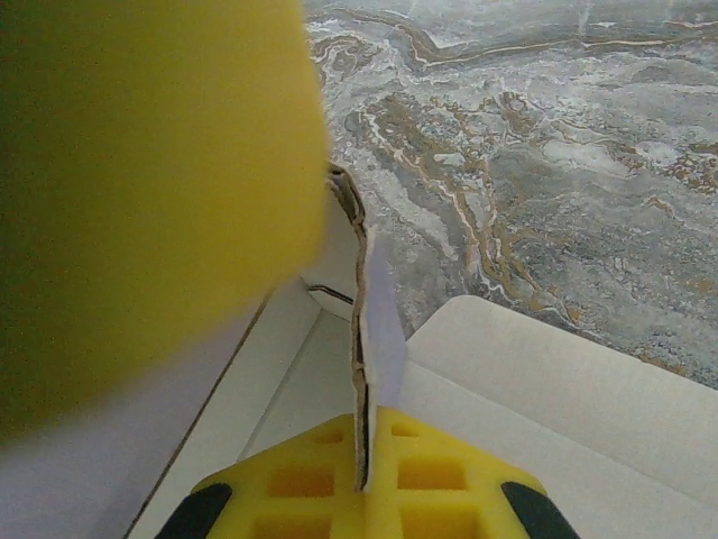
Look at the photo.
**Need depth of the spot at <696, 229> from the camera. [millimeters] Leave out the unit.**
180

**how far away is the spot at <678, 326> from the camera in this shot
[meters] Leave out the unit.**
0.167

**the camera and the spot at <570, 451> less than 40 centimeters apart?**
Yes.

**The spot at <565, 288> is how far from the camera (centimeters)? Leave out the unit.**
18.5

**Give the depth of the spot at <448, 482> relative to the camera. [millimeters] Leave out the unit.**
72

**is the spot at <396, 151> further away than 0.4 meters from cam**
No.

